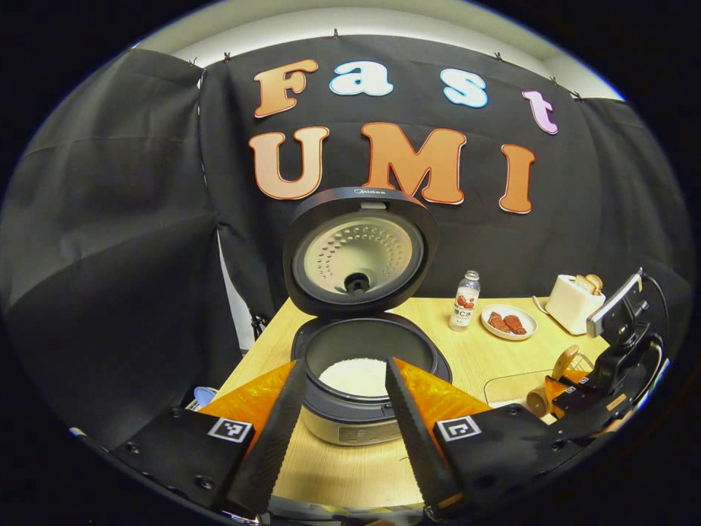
Work out how far the spot at column 261, row 153 is from the camera's viewpoint.
73.2 cm

Is the distance from the camera to the spot at column 200, row 359 greater than the distance to the spot at column 285, row 107?
Yes

Work out how far the spot at column 323, row 309 is from the camera's viewpoint.
38.5 cm

What's the depth of the spot at column 405, row 231 in this frame?
30.7 cm

quick q: the spot at column 234, row 350 farther from cam than the spot at column 512, row 191?
Yes

